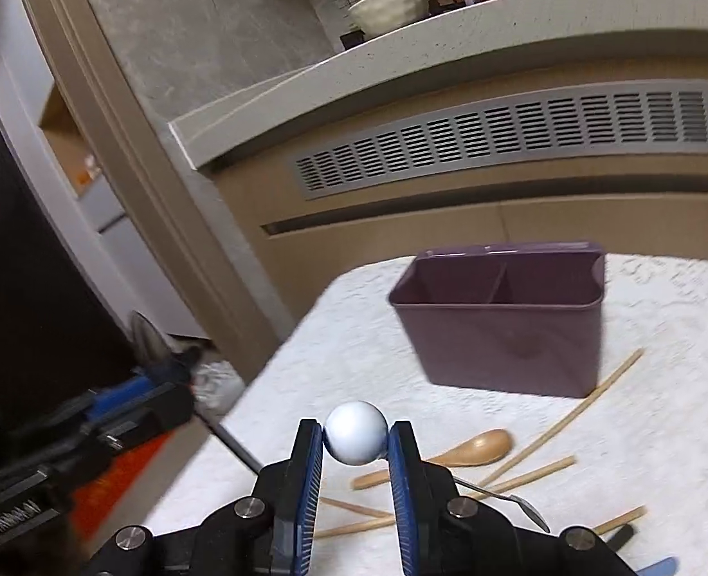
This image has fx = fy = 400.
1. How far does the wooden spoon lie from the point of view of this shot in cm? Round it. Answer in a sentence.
The picture puts the wooden spoon at a depth of 29 cm.
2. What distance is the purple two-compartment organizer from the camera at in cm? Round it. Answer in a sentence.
From the lens, the purple two-compartment organizer is about 31 cm away.
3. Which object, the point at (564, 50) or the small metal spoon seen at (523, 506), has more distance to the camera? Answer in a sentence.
Of the point at (564, 50) and the small metal spoon seen at (523, 506), the more remote from the camera is the point at (564, 50).
